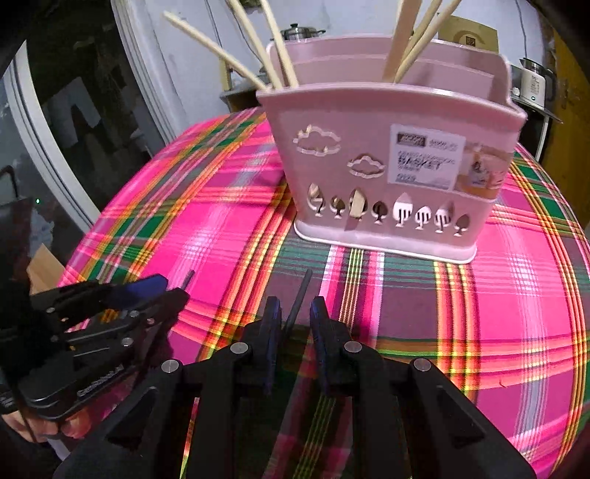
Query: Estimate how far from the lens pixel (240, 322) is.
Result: Pixel (240, 322) has a depth from the camera of 14 centimetres.
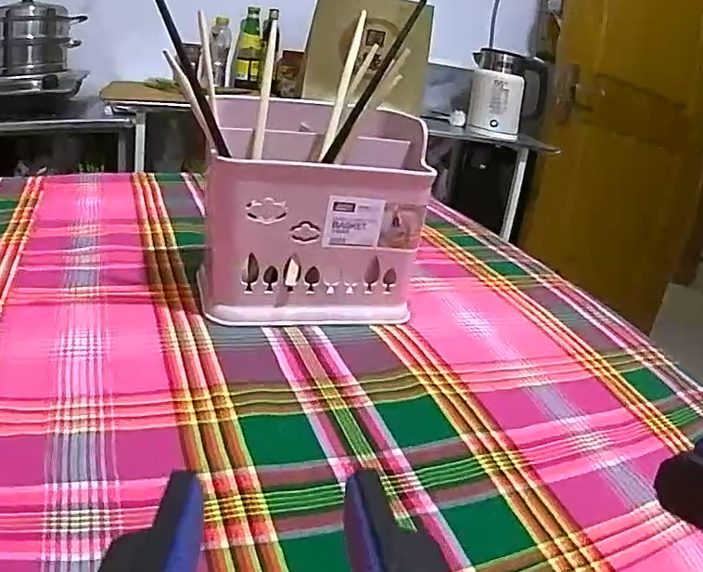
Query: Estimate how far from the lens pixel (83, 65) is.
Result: Pixel (83, 65) has a depth from the camera of 147 centimetres.
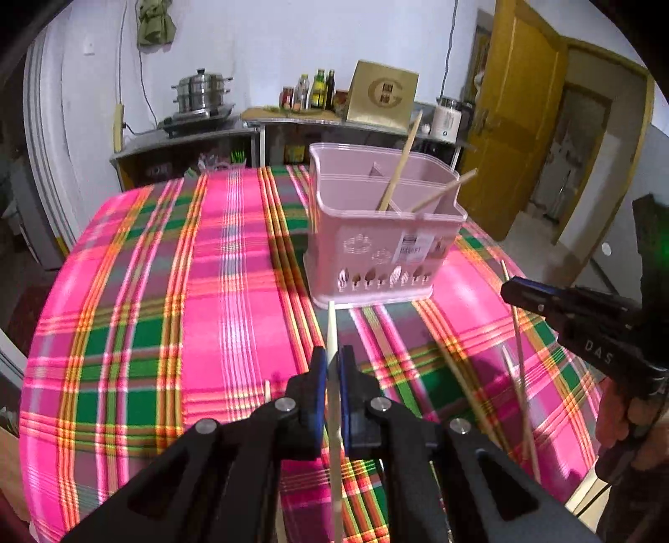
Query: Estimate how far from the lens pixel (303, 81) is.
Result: Pixel (303, 81) has a depth from the camera of 109 centimetres.
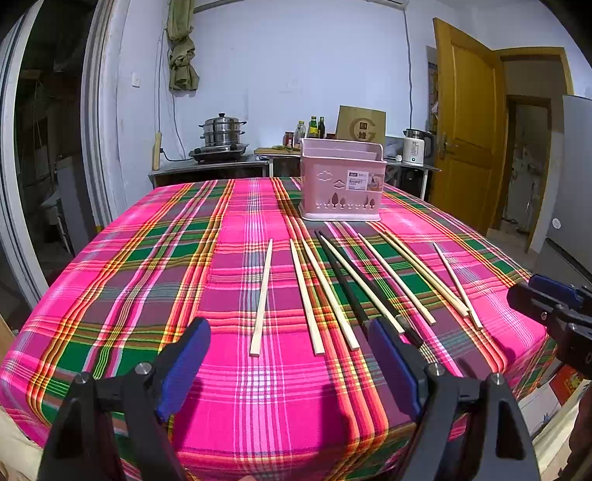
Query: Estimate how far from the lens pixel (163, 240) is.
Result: Pixel (163, 240) has a depth from the camera of 33 centimetres.
